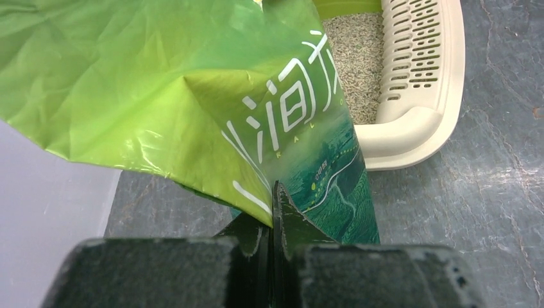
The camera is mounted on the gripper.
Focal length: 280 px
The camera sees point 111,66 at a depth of 83 millimetres.
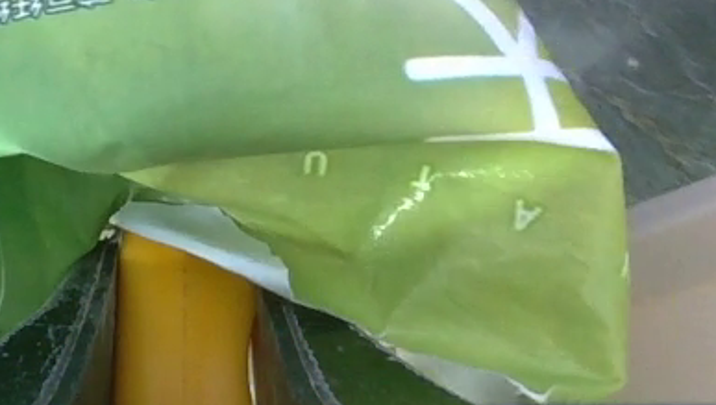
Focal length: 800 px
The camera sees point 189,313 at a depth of 108 millimetres.
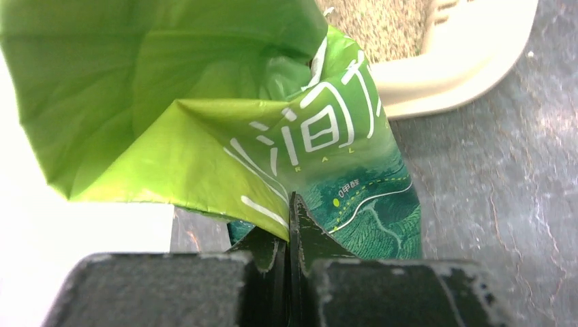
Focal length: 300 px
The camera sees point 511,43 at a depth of 207 millimetres.
